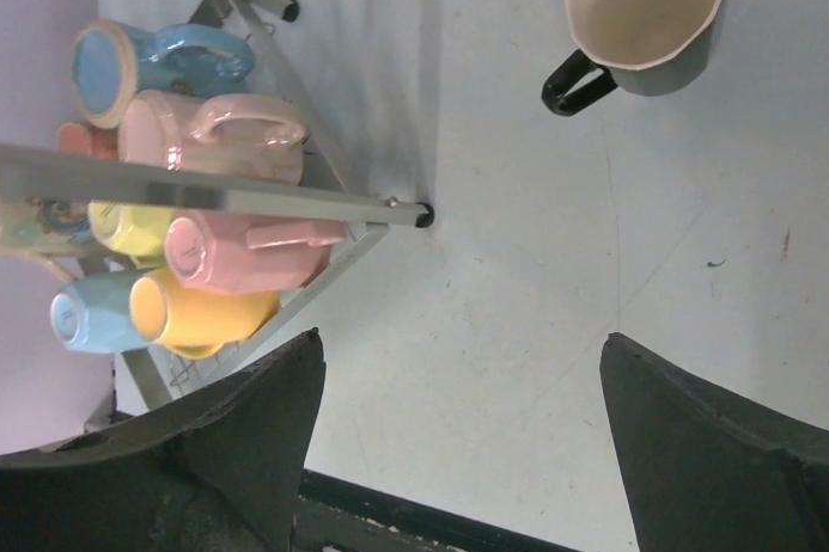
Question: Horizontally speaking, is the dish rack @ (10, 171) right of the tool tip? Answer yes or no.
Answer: No

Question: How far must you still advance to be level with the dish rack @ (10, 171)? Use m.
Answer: 0.073 m

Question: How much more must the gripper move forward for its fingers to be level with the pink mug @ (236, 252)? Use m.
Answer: 0.176 m

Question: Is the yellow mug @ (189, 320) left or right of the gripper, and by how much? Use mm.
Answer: 227 mm left

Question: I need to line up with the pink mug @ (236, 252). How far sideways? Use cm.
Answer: 16.9 cm left

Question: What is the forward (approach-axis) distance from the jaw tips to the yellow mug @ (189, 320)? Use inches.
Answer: 6.3 in

